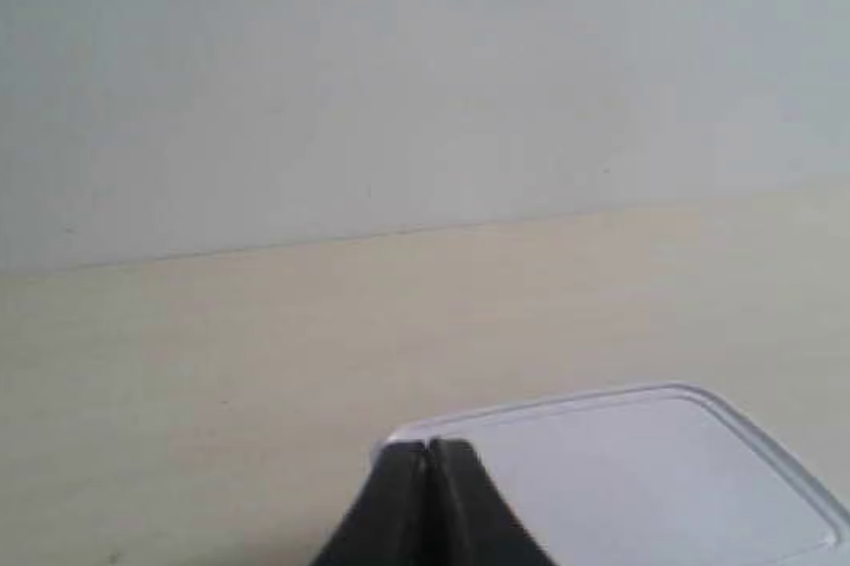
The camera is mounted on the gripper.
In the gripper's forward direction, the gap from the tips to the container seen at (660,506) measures 16.6 centimetres.
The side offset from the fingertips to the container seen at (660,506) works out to 9.6 centimetres to the right.
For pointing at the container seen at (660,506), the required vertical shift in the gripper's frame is down.
